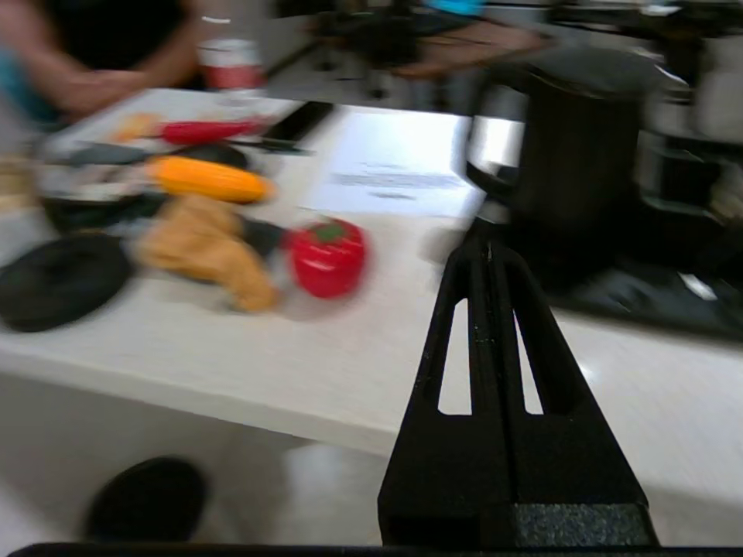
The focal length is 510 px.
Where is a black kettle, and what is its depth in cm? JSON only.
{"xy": [587, 86], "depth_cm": 41.5}
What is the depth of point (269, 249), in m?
0.52
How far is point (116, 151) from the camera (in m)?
0.66
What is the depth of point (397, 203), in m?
0.60
